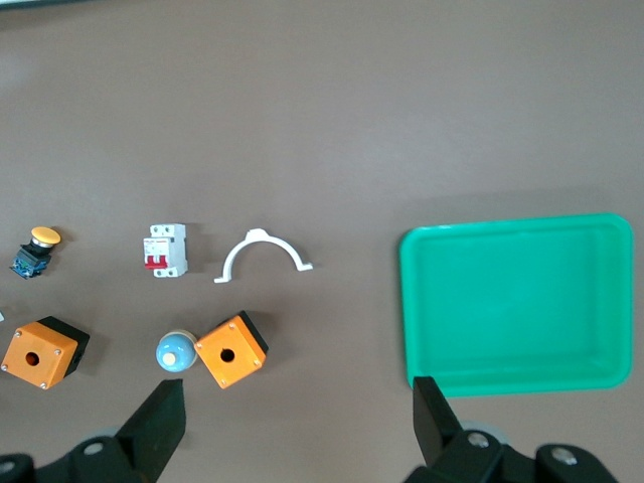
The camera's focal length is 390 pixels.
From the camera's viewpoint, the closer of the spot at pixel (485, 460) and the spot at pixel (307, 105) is the spot at pixel (485, 460).
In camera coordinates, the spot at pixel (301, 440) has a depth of 64 cm.
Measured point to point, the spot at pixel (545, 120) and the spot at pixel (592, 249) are 21 cm apart.
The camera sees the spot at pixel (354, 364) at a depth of 62 cm.
